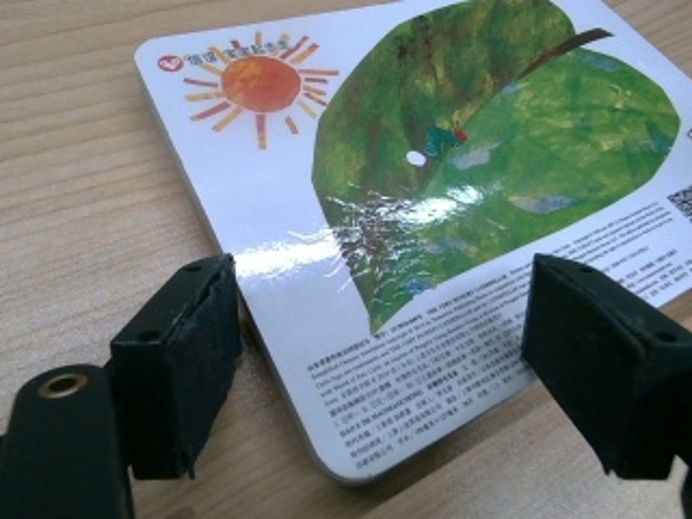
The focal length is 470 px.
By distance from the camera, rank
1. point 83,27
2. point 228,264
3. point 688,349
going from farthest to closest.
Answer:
point 83,27, point 228,264, point 688,349

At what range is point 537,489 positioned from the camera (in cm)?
10.4

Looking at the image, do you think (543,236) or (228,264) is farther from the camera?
(543,236)

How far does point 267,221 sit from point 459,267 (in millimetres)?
43

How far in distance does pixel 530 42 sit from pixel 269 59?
0.094 metres

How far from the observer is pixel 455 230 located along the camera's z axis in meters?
0.108

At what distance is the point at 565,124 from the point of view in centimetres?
14.3

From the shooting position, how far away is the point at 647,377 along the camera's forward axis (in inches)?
2.54

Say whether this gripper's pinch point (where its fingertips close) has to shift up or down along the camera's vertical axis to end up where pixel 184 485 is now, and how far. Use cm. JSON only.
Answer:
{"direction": "down", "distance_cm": 3.7}

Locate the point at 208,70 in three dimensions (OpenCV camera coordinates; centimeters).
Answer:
(-3.7, -5.1, 12.5)

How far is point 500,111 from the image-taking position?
139 millimetres

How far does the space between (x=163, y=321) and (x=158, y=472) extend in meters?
0.022

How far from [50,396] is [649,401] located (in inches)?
3.19

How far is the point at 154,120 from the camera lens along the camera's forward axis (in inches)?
5.33

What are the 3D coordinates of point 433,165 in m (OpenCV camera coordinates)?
(0.022, -0.024, 0.120)

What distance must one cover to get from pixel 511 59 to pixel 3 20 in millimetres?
162

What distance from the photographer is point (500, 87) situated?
14.9cm

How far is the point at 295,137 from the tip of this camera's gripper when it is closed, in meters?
0.043

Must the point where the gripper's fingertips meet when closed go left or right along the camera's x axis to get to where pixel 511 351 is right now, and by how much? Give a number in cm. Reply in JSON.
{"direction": "right", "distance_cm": 2.6}

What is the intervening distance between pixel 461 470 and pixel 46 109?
14.3cm

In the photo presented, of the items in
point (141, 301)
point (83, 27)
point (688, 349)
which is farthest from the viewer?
point (83, 27)

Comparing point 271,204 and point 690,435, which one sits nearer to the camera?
point 690,435

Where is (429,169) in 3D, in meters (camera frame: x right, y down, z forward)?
(0.021, -0.023, 0.118)

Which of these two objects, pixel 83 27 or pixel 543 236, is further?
pixel 83 27

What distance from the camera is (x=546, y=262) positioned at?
8.8cm

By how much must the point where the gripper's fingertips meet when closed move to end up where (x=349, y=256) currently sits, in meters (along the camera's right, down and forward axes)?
(-0.007, -0.008, -0.014)

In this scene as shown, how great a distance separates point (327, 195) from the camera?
10.7cm
